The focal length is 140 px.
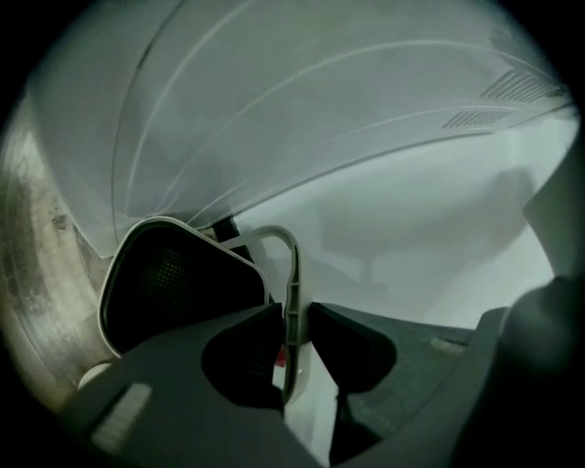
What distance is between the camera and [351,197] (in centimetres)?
22.7

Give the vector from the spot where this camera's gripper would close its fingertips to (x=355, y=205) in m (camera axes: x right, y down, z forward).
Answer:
(0.098, -0.104, 0.119)

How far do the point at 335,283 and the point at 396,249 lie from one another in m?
0.14

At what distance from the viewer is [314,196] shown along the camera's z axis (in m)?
0.25

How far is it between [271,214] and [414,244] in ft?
0.96

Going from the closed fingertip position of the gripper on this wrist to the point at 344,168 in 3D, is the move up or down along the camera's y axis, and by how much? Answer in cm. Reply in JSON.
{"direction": "up", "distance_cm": 16.4}

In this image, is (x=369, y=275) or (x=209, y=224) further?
(x=209, y=224)

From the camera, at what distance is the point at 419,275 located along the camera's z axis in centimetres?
22.3

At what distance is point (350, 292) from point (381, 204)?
0.20m

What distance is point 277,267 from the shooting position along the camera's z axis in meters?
0.33

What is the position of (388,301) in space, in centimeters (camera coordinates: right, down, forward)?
(21.2, 15.3, 26.1)

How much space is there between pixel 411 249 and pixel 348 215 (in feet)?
0.47

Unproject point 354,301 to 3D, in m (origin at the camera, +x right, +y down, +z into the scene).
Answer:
(0.138, 0.156, 0.288)

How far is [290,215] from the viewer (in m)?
0.27

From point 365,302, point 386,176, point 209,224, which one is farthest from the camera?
point 209,224

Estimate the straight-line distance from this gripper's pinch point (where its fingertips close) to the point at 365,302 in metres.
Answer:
0.25

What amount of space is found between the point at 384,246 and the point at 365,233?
0.05m

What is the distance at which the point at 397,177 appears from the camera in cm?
19.0

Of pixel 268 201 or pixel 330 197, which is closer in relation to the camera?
pixel 330 197

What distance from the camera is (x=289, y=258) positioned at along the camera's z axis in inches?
12.16

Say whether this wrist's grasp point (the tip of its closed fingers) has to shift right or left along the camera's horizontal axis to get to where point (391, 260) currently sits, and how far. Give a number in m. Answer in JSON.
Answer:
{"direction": "right", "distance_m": 0.182}

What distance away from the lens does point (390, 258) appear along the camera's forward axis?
0.23m

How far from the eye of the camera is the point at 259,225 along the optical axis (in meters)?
0.31

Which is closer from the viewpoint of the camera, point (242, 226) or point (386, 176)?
point (386, 176)

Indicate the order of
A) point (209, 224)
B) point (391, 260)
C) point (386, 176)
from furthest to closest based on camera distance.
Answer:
point (209, 224)
point (391, 260)
point (386, 176)

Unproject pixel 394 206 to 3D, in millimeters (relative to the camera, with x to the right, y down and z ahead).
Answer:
(173, -48, 207)
